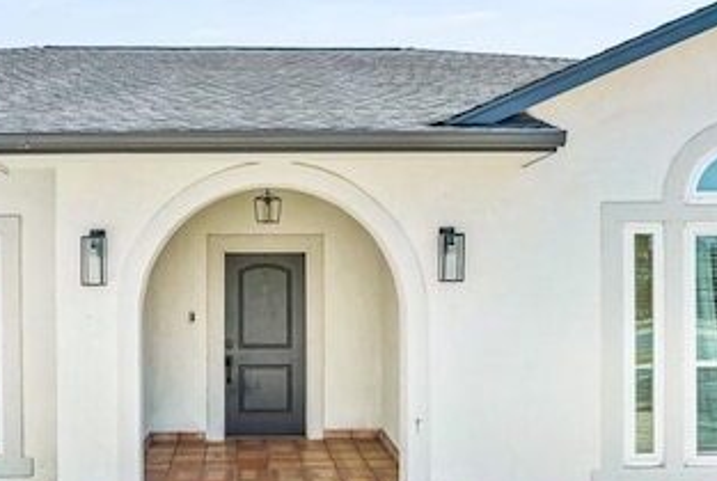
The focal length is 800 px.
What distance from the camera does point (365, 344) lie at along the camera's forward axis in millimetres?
11053

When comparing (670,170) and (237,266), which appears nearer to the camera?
(670,170)

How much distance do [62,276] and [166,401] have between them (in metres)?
3.99

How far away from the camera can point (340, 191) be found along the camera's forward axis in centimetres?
763

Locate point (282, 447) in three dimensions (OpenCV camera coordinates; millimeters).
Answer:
(-1014, 2745, 10298)

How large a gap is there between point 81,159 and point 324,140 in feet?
7.25

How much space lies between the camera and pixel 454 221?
25.7 feet

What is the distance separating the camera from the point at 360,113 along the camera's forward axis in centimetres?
760

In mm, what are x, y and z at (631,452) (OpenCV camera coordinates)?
(2619, 2082, 7988)

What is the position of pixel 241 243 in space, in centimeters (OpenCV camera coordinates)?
(-164, 6, 1091)

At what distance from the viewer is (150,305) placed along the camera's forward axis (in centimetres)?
1061

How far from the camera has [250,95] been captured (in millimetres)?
8376

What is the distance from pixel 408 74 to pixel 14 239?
5.14 metres

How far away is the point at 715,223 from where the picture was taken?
819 centimetres

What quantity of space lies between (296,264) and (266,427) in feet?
7.60

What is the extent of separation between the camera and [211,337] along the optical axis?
10.7 m

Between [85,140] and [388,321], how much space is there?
519cm

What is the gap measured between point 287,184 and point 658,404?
4184mm

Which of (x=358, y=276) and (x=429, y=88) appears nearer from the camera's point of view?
(x=429, y=88)

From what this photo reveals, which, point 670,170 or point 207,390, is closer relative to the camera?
point 670,170

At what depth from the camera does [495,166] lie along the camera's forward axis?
7.87 meters
